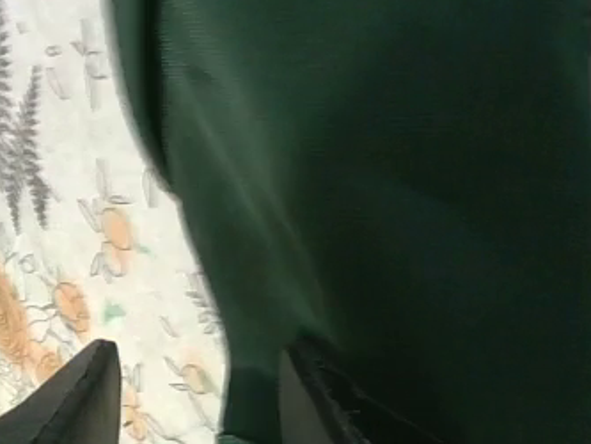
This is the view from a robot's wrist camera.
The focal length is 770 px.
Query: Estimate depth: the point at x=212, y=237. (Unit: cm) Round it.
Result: roughly 16 centimeters
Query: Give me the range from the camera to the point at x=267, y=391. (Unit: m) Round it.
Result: roughly 0.16 meters
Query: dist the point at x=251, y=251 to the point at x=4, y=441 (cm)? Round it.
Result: roughly 7 centimeters
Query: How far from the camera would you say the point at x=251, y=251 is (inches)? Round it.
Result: roughly 6 inches
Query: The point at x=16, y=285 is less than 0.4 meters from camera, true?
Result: yep
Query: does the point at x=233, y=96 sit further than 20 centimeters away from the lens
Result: nope
